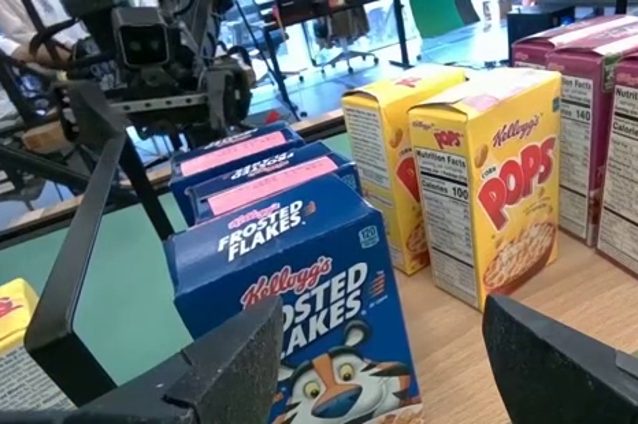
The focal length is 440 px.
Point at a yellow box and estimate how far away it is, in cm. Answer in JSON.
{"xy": [483, 127], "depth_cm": 20.6}
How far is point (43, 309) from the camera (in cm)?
12.2
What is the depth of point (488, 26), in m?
3.589
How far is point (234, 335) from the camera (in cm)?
8.1
